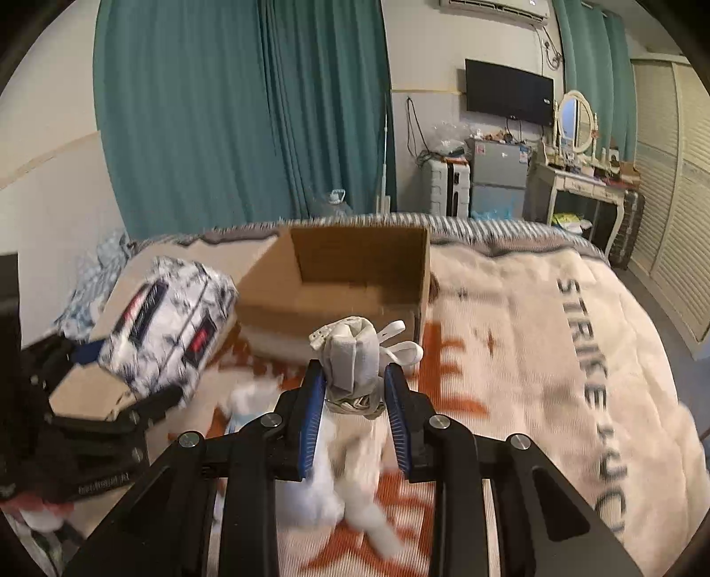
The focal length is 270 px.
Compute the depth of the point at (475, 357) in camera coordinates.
32.3 cm

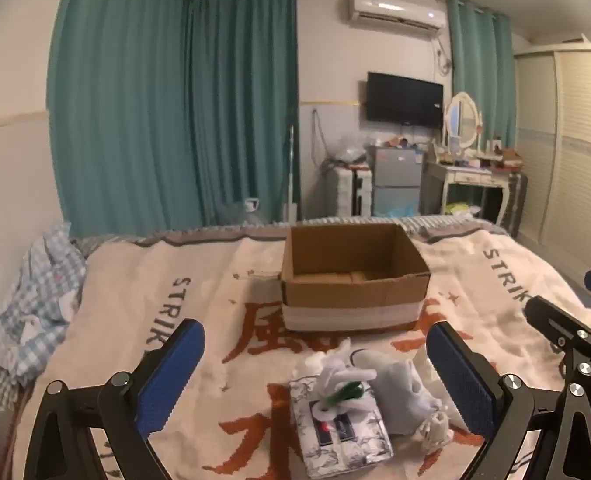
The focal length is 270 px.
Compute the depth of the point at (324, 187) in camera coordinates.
231.4 cm

